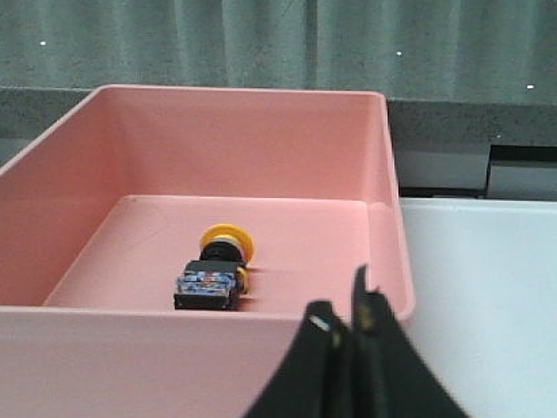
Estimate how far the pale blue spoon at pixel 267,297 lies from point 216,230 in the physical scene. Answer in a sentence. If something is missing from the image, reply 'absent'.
absent
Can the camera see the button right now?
yep
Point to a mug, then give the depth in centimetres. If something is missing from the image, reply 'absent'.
absent
